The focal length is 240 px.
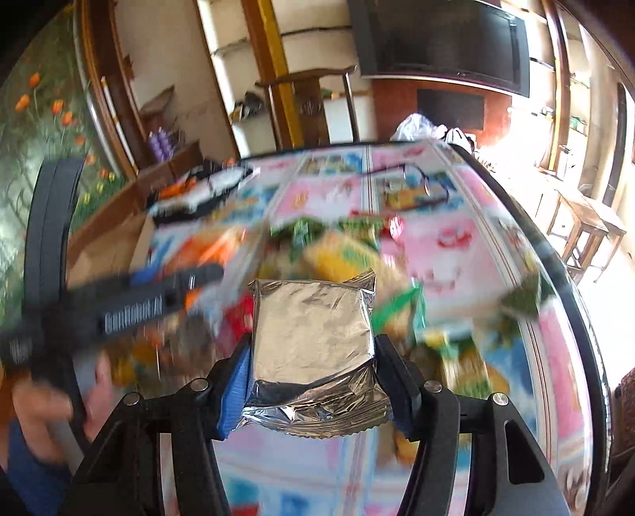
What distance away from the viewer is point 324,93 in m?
1.198

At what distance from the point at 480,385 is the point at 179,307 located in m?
0.198

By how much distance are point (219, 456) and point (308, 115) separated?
1.173 metres

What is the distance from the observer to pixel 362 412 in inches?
3.60

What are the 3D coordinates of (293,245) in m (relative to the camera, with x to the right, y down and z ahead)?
(-0.025, -0.035, 0.293)

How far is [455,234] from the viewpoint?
0.252 meters

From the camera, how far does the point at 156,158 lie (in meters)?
1.216

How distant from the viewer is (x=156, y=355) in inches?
8.23

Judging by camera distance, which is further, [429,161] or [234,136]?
[234,136]

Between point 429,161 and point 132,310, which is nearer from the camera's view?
point 132,310

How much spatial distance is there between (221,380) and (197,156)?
1.870 meters

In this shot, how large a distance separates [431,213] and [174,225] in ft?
1.471

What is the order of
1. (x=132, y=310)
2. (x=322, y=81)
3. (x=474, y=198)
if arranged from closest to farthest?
(x=132, y=310) < (x=474, y=198) < (x=322, y=81)

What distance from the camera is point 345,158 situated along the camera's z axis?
483 millimetres

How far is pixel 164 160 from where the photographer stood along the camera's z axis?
4.098 feet

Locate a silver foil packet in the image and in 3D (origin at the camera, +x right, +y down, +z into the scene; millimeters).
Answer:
(313, 341), at (0, 29, 103)

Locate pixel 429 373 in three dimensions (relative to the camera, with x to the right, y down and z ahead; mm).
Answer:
(84, 72, 153)

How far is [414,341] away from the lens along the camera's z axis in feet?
0.531

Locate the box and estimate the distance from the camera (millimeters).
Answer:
[111, 246], 385 millimeters
